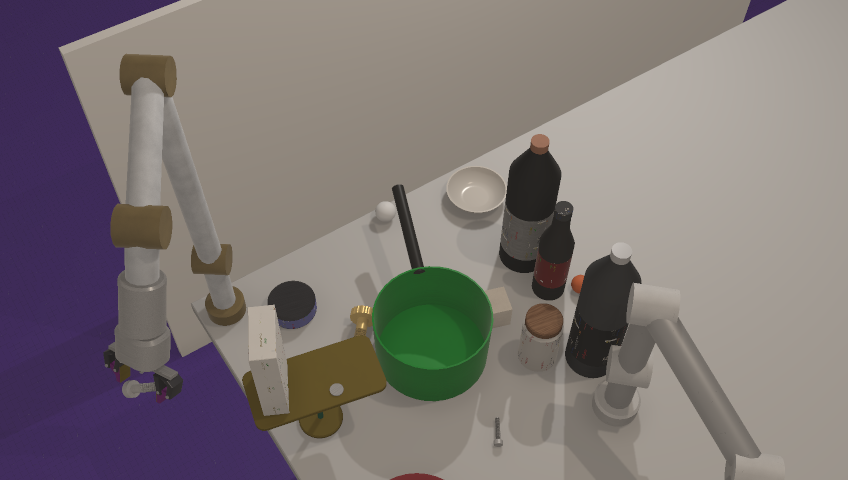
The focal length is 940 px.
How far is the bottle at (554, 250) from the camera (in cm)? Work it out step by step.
Physical span ≈ 5.9 cm
Endpoints: (538, 247), (572, 254)
Span in pixels = √((572 − 538)² + (254 − 247)²) = 35 px
Distance from the camera = focal length × physical span ÷ span in pixels = 940 × 5.9 ÷ 35 = 158.5 cm
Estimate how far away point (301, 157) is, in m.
2.064
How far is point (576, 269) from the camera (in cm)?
174.7
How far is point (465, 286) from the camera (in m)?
1.617
